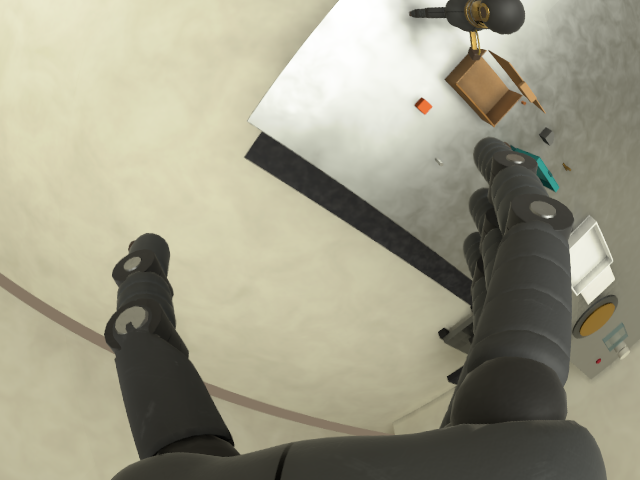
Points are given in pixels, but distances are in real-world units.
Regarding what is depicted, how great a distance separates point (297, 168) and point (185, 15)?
94.2 cm

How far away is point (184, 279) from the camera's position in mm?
2049

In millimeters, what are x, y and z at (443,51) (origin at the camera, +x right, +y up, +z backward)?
(301, 459, -681)

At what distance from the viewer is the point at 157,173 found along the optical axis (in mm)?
1615

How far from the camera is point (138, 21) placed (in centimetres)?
115.1

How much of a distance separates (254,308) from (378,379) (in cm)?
143.5

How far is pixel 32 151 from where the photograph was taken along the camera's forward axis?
143.6 centimetres

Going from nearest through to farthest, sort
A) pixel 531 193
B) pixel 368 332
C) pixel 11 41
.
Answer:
pixel 531 193 < pixel 11 41 < pixel 368 332

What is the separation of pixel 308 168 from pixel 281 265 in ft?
2.151

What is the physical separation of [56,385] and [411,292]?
2942mm

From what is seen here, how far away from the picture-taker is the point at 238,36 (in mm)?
1258

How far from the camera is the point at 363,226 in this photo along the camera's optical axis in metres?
1.869

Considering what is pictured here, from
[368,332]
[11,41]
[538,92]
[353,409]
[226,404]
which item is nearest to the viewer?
[538,92]

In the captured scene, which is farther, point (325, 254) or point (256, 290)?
point (256, 290)

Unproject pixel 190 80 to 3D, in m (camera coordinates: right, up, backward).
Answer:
(-0.607, 0.748, -1.355)

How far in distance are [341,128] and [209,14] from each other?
98.5 cm

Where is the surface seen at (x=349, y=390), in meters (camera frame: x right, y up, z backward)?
(0.282, -1.439, -2.950)

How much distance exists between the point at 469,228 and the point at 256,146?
106.5 cm

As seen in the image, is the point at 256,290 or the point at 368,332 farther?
the point at 368,332

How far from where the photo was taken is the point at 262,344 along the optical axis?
2463 mm

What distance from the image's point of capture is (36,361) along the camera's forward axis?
1944 millimetres

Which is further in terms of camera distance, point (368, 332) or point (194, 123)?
point (368, 332)

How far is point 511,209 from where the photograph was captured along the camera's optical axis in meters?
0.072
